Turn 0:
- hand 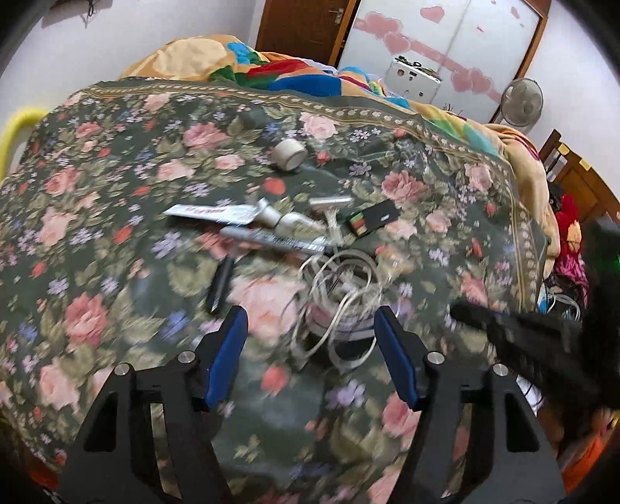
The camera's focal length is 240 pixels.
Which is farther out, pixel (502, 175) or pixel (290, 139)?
pixel (502, 175)
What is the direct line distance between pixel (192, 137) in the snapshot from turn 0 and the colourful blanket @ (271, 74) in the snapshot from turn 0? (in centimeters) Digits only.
27.4
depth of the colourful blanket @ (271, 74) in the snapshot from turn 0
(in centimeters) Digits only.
40.4
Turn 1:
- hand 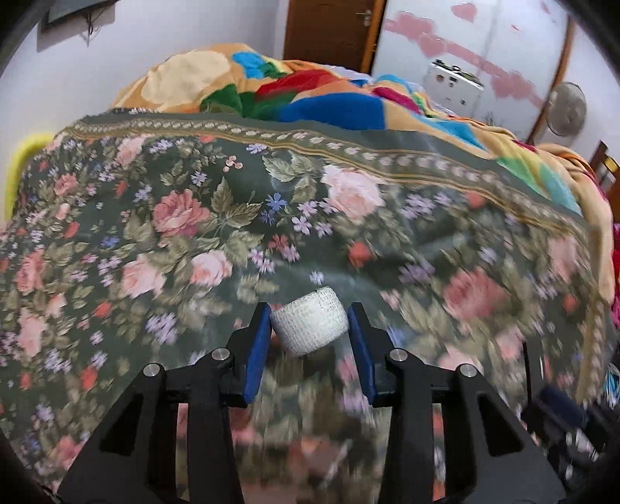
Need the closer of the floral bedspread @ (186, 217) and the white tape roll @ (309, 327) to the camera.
white tape roll
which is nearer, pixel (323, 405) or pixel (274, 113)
pixel (323, 405)
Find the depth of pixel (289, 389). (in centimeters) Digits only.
12.9
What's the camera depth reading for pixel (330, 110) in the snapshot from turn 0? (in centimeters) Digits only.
32.5
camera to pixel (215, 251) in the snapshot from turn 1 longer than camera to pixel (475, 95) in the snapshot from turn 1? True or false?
False
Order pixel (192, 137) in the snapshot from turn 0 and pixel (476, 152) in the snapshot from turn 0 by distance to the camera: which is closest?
pixel (192, 137) in the snapshot from turn 0
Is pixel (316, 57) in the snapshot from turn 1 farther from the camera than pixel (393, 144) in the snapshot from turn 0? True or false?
True
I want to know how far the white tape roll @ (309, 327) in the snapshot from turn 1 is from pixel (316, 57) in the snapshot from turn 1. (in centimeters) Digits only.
261.5
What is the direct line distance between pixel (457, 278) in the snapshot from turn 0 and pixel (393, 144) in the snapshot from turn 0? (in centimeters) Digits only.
20.0
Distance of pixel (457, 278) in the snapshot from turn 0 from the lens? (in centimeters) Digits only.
23.1
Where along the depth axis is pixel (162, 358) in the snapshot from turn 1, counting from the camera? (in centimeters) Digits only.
12.7
